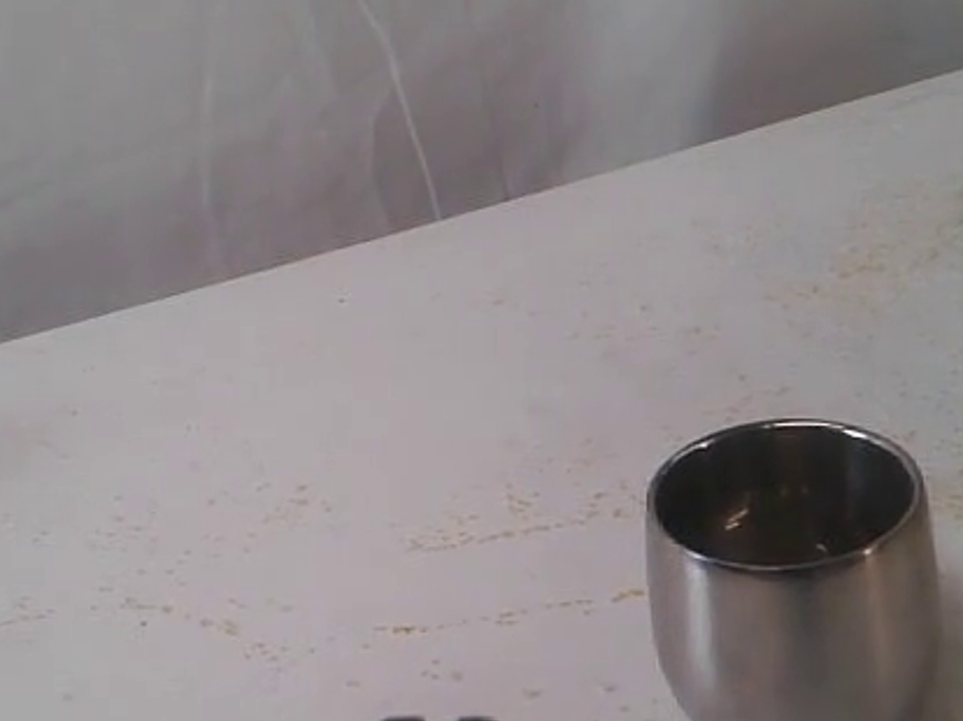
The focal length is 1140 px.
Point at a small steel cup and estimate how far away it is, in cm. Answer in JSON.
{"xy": [789, 526], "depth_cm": 32.4}
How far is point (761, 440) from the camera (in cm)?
31.6
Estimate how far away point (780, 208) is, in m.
0.613
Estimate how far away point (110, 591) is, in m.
0.458
